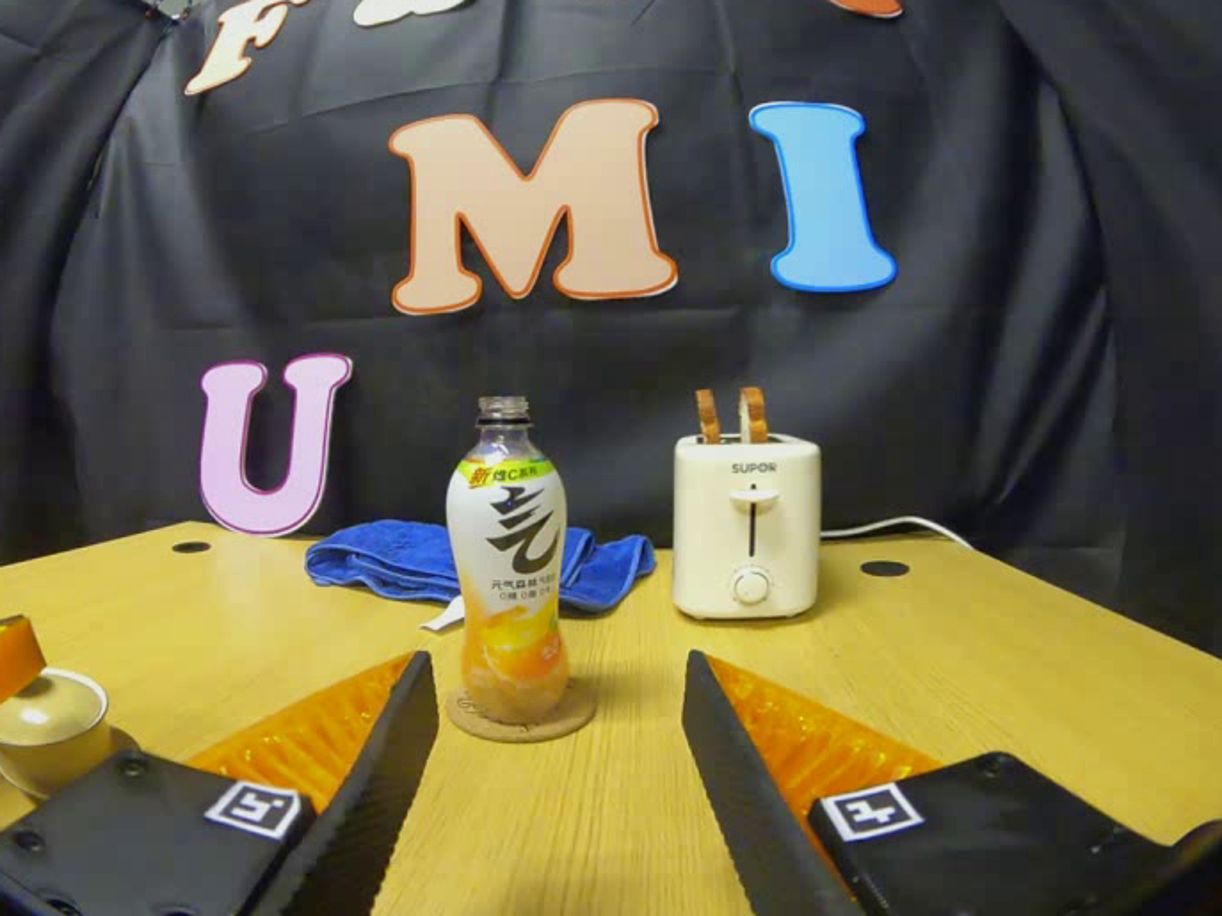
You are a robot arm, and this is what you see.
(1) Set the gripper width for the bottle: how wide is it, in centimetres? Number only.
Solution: 5.6
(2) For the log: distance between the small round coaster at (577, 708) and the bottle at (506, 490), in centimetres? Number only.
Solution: 18.1
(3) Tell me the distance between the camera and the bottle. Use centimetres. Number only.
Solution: 27.2
